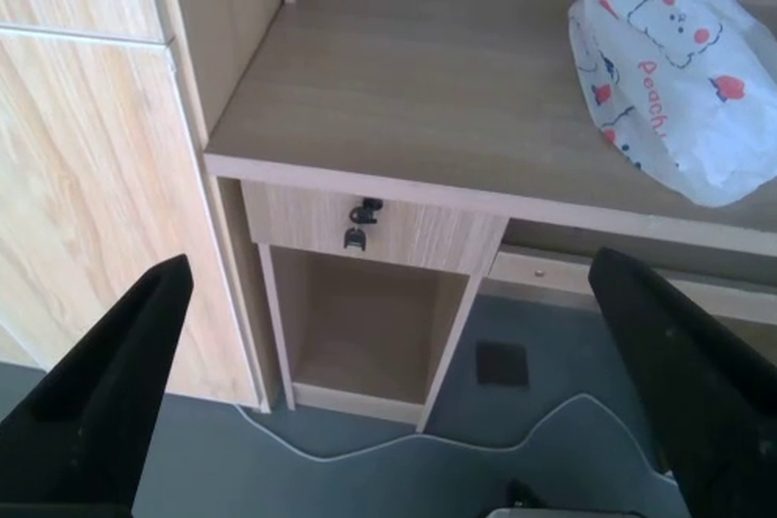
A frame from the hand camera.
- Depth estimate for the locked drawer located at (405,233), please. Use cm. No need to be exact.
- Around 60 cm.
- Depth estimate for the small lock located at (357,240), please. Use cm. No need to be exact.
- Around 59 cm.
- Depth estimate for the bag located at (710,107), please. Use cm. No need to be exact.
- Around 46 cm.
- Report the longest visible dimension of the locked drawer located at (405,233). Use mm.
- That's around 292 mm.
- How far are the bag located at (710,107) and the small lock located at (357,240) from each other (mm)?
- Roughly 356 mm.
